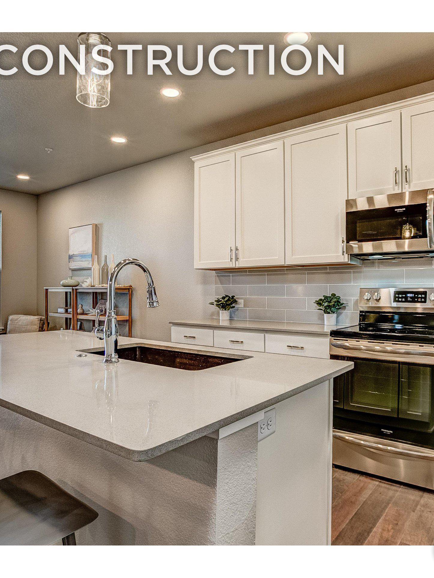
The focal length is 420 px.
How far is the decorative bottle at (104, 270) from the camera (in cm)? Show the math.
Edges: (105, 255), (104, 285)
Physical span ≈ 37.3 cm
Apparent span = √((105 − 104)² + (285 − 255)²) = 30 px
Depth = focal length × physical span ÷ apparent span = 420 × 37.3 ÷ 30 = 522.2 cm
